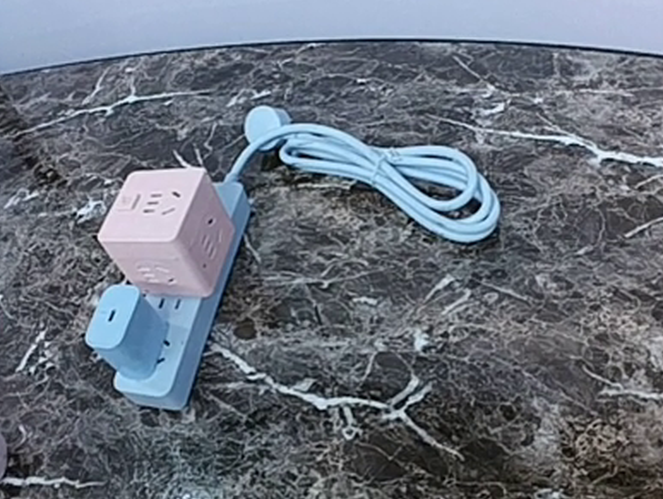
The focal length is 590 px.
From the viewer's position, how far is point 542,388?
0.314 m

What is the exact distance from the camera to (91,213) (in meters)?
0.495

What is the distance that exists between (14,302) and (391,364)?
32.4cm

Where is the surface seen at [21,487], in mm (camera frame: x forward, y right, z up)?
(340, -213, -159)

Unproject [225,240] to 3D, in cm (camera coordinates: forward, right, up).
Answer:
(38.5, -7.0, 0.6)

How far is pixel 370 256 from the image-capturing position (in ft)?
1.310

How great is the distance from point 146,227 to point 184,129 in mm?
228

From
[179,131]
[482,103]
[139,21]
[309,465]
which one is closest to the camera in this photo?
[309,465]

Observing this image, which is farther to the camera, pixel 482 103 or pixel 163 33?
pixel 163 33

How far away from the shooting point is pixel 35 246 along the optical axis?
487 mm

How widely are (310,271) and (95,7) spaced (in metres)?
0.496

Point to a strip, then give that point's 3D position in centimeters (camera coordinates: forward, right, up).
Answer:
[192, 335], at (36.2, -8.8, -5.4)

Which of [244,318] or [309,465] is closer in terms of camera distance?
[309,465]

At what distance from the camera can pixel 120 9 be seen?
2.124ft

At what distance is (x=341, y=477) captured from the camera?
307 millimetres

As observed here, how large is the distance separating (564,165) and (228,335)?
0.272 metres

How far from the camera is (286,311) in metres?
0.385

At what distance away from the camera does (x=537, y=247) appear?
37.5cm
